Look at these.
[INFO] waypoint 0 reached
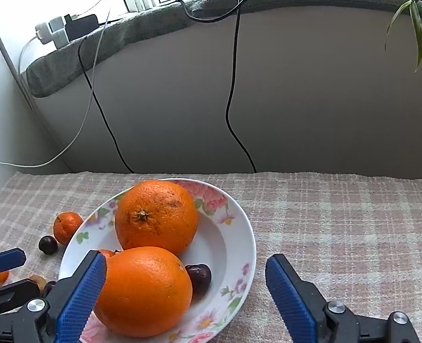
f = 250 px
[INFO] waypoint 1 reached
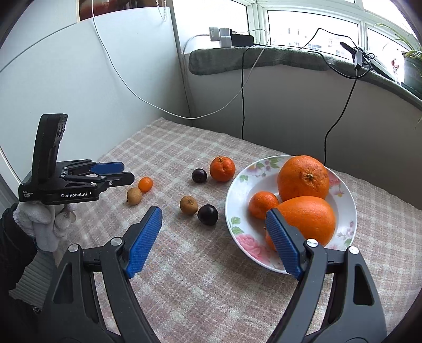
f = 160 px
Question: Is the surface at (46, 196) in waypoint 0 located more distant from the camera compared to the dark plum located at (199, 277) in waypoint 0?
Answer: yes

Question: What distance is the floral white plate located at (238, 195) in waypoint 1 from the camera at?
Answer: 20.7 centimetres

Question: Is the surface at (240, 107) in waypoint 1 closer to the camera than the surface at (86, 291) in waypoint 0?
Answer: no

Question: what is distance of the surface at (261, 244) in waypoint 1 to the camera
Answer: 15.7 centimetres

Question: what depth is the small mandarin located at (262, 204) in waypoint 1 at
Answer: 17.8 centimetres

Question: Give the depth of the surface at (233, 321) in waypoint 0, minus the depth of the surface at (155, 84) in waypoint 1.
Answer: -28.4 centimetres

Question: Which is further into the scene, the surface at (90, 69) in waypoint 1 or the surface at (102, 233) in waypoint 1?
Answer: the surface at (90, 69) in waypoint 1

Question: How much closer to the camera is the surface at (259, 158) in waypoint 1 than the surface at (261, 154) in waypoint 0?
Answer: 11.8 centimetres

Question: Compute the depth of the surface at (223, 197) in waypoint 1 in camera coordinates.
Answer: 24.2 centimetres

